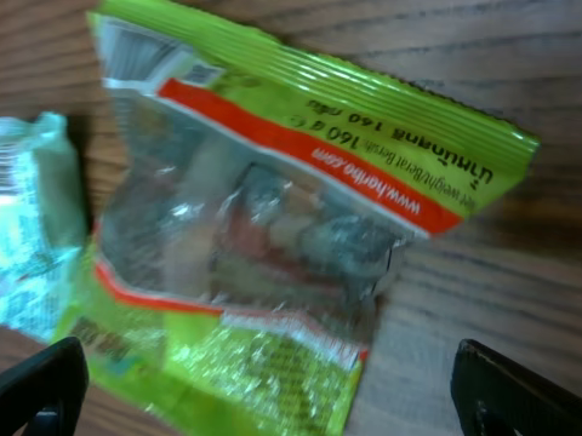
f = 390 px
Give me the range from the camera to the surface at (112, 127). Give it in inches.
Roughly 6.8 in.
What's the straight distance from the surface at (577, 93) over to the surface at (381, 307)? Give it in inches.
3.4 in or so.
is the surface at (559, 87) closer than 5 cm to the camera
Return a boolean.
False
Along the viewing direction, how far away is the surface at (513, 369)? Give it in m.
Somewhere near 0.078 m.
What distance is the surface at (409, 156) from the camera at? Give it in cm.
Maybe 10.5 cm.
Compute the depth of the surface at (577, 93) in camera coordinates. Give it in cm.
About 10.3 cm.
